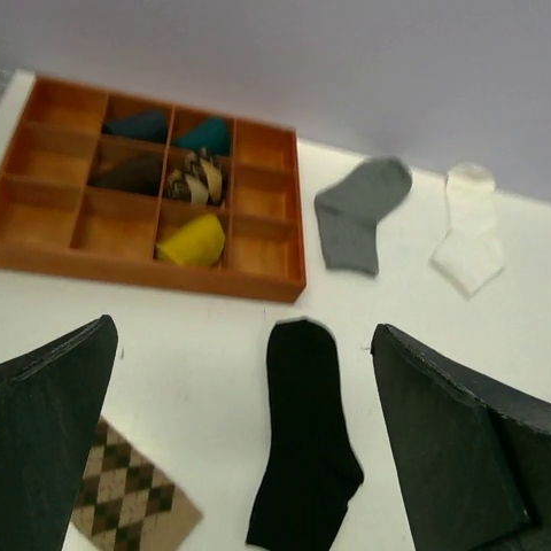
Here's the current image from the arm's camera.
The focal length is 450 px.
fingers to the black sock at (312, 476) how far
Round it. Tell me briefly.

36 cm in a straight line.

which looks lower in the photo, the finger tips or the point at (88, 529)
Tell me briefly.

The point at (88, 529) is lower in the photo.

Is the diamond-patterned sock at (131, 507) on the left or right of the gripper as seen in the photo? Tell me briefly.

Left!

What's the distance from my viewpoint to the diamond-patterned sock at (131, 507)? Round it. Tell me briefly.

About 39 cm.

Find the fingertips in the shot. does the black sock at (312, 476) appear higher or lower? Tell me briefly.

The black sock at (312, 476) is lower in the shot.

